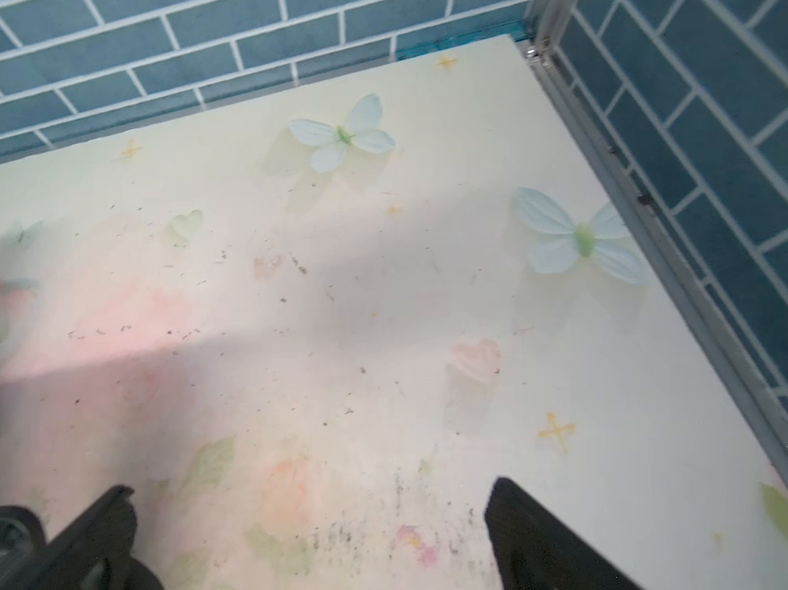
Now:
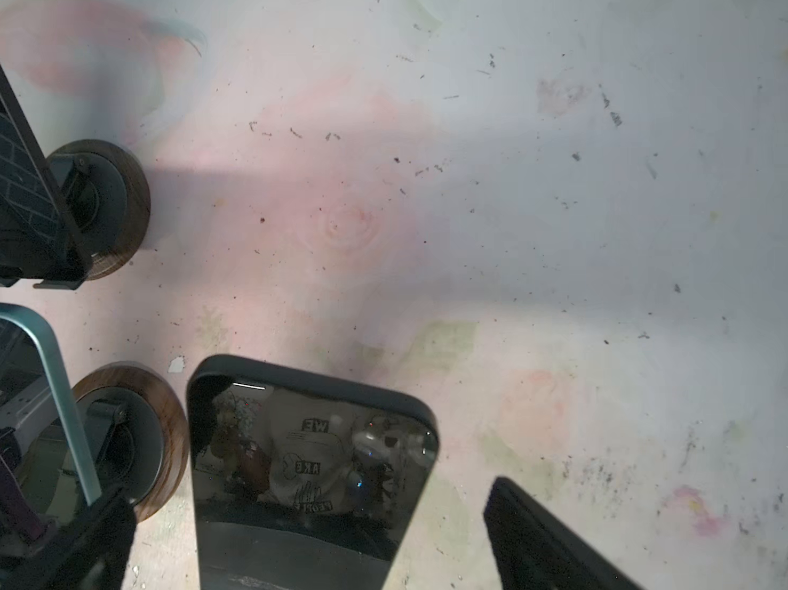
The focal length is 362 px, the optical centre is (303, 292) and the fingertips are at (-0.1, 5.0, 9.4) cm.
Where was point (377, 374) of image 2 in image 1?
[165, 502]
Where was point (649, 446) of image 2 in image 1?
[370, 499]
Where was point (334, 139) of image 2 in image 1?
[126, 329]
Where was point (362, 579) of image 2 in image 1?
out of view
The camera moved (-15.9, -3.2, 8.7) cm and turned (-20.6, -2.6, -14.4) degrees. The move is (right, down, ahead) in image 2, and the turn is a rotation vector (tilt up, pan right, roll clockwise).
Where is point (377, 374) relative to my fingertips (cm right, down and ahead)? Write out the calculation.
Same point in image 1: (165, 502)
Lens distortion: small
With the camera's turn undone = (165, 502) rotated by (20.6, 2.6, 14.4) degrees = (171, 320)
Shift in x = 171 - 377 = -206 px
Pixels from centre = 171 - 303 = -132 px
Depth = (focal length × move right - pixels from centre × move ahead) / shift = (362 × (-15.9) - (-132) × 8.7) / (-206) = (-5755.8 - (-1148.4)) / (-206) = -4607.4 / (-206) = 22.4 cm
Right of the camera ≈ 4.6 cm
Down from the camera ≈ 4.7 cm
From the fingertips = (right, down, depth) - fingertips = (4.6, 4.7, 22.4) - (-0.1, 5.0, 9.4) = (4.7, -0.3, 13.0) cm
If I closed now, would that point be between the fingertips? no
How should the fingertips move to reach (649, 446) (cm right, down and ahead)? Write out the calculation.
Same point in image 1: (370, 499)
Lens distortion: small
With the camera's turn undone = (370, 499) rotated by (20.6, 2.6, 14.4) degrees = (345, 363)
Shift in x = 345 - 649 = -304 px
Pixels from centre = 345 - 303 = 42 px
Depth = (focal length × move right - pixels from centre × move ahead) / shift = (362 × (-15.9) - 42 × 8.7) / (-304) = (-5755.8 - 365.4) / (-304) = -6121.2 / (-304) = 20.1 cm
Right of the camera ≈ 19.2 cm
Down from the camera ≈ 8.0 cm
From the fingertips = (right, down, depth) - fingertips = (19.2, 8.0, 20.1) - (-0.1, 5.0, 9.4) = (19.3, 3.0, 10.7) cm
If I closed now, would that point be between the fingertips? no
